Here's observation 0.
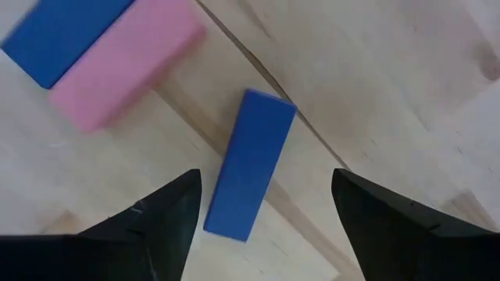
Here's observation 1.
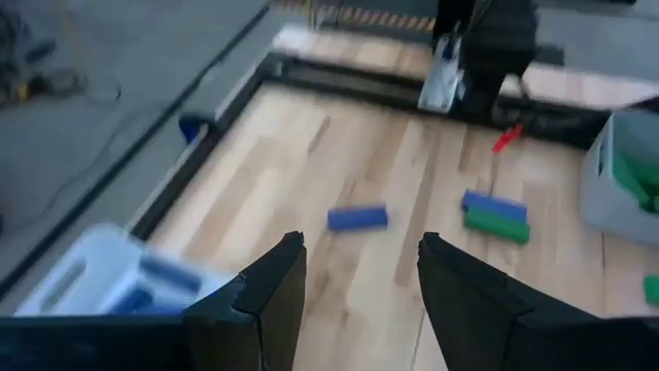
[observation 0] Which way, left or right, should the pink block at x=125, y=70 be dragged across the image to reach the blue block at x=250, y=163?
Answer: Right
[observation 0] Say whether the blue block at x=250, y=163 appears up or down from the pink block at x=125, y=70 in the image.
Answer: Down
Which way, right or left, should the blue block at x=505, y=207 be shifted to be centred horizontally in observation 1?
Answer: Left
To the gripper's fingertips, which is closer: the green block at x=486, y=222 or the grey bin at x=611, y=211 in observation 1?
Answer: The green block
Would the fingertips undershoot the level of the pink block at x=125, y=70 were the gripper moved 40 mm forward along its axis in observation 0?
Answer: No
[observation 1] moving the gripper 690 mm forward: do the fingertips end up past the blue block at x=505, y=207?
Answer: Yes
